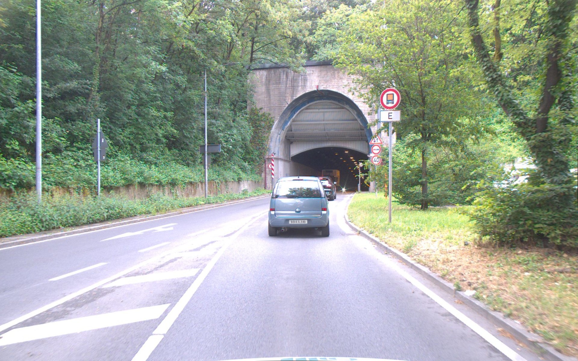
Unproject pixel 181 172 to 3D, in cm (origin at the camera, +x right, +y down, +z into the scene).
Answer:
(-644, -30, 2789)

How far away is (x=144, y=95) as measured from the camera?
25.6 meters

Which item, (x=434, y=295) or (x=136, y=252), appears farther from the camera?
(x=136, y=252)

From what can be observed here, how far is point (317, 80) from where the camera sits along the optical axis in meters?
50.5

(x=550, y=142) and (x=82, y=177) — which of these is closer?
(x=550, y=142)

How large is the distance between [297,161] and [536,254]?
194 ft

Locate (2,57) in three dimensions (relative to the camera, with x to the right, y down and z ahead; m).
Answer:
(-11.20, -4.40, 18.71)

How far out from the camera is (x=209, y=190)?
3311 cm

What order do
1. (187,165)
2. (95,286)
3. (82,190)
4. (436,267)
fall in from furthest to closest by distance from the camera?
(187,165) > (82,190) > (436,267) > (95,286)

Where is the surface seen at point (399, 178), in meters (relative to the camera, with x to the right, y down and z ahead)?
(4.28, 0.03, 19.68)

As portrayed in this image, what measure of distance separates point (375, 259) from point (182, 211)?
14647 mm

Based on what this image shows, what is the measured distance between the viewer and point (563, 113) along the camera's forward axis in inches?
295

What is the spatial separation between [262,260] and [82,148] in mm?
14578

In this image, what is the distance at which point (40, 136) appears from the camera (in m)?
15.0

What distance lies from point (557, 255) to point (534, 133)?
75.6 inches

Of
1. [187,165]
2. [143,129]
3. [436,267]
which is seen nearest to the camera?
[436,267]

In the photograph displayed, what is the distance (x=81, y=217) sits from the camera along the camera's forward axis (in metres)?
15.6

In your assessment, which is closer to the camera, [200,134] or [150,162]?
[150,162]

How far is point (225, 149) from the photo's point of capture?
36.1 metres

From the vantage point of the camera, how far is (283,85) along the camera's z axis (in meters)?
51.3

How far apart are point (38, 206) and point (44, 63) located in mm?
6257

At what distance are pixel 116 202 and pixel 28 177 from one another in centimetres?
353

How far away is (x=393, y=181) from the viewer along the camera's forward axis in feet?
67.3
